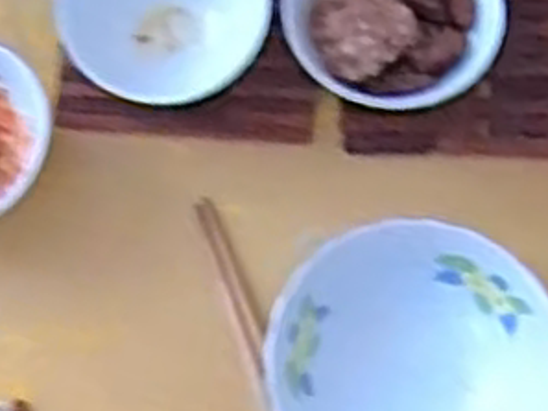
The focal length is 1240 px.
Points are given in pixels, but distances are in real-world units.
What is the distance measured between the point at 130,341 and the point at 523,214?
0.740ft

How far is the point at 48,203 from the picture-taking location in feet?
2.259

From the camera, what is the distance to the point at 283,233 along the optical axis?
69.1cm

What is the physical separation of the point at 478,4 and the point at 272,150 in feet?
0.453

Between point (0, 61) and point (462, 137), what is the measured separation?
260 millimetres

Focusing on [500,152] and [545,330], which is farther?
[500,152]

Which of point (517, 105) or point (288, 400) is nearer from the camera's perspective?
point (288, 400)

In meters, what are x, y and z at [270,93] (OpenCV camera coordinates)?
(-0.002, -0.064, 0.711)

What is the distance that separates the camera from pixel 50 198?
69.0 cm

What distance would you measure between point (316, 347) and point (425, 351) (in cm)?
5.6

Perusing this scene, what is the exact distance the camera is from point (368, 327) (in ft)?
2.136

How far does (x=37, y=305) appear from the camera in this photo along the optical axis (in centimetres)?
67.8

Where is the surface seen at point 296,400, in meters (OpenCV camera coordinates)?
(0.011, 0.099, 0.639)

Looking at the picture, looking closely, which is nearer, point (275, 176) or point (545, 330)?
point (545, 330)

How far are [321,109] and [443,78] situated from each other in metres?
0.075

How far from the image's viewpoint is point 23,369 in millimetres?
671

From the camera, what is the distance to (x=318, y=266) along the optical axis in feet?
2.116

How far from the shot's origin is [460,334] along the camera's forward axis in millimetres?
650

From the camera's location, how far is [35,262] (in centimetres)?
68.2

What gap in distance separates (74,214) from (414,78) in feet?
0.658

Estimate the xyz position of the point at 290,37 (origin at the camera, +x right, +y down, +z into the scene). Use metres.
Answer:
(0.009, -0.088, 0.654)
